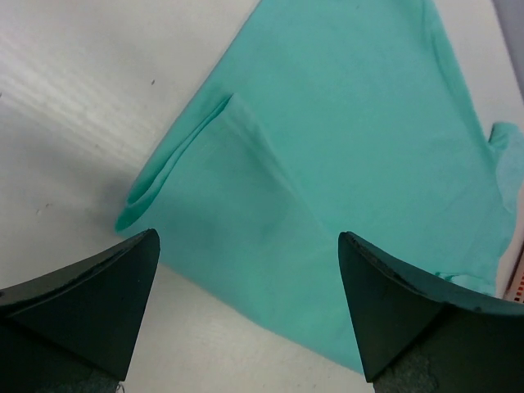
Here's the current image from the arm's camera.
- The cloth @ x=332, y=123 within 9 centimetres of the fingers' ends? Format: JSON
- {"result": false}
